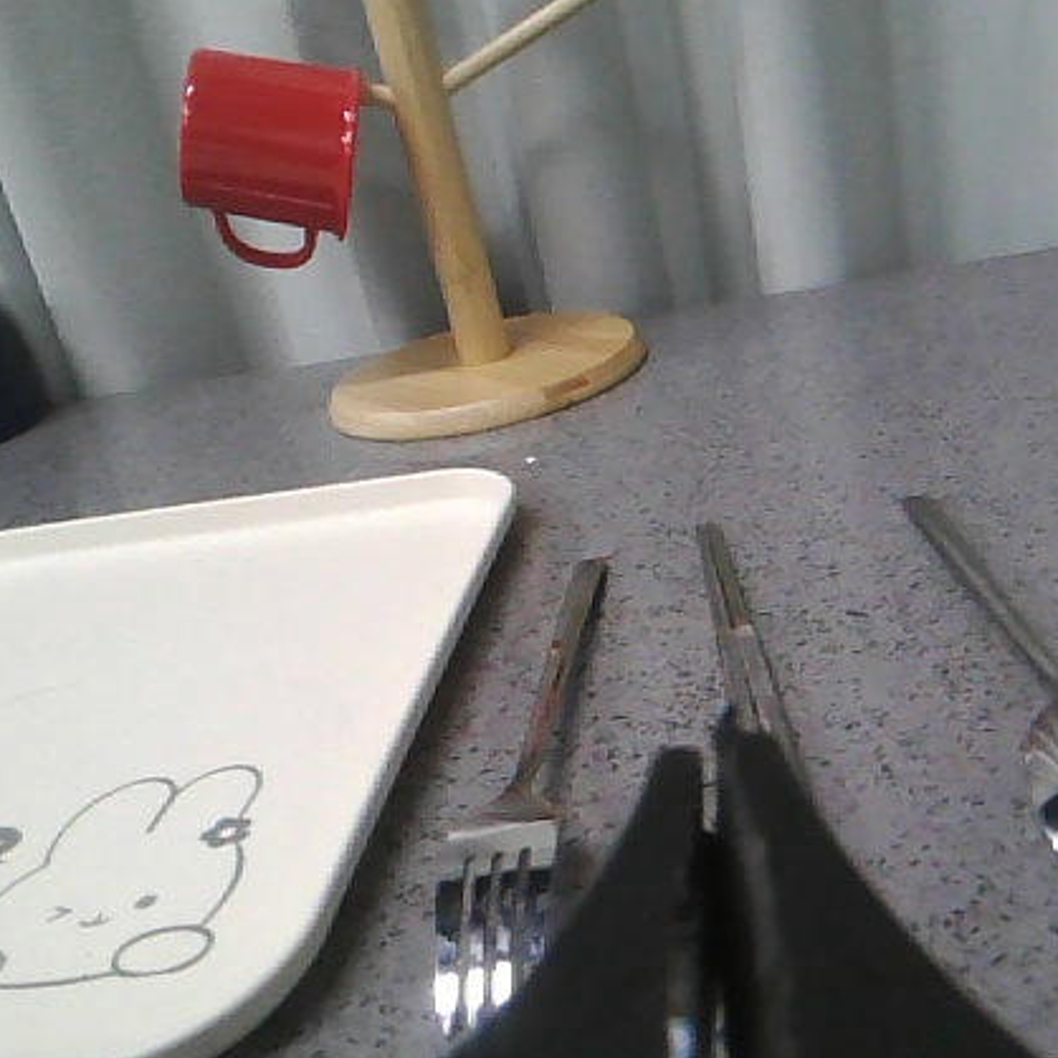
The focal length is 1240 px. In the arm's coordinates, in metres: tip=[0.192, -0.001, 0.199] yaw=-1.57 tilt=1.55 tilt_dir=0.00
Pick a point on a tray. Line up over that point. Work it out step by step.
Tray: at (160, 709)
Going straight down, the gripper lands: below the picture
Error right in the picture ≈ -0.172 m
Error up in the picture ≈ 0.206 m
Picture right, in the arm's axes = (cos(yaw), sin(yaw)) = (cos(-1.57), sin(-1.57)) = (0.001, -1.000)
Picture up, in the arm's axes = (-sin(yaw), cos(yaw)) = (1.000, 0.001)
Move = error right × picture right + error up × picture up = -0.172 × (0.001, -1.000) + 0.206 × (1.000, 0.001) = (0.206, 0.172) m
Target = tip + move = (0.192, -0.001) + (0.206, 0.172) = (0.398, 0.171) m
Distance to move = √(0.206² + 0.172²) = 0.268 m
Lined up before moving (within 0.02 m)? 0.268 ≥ 0.02, so no
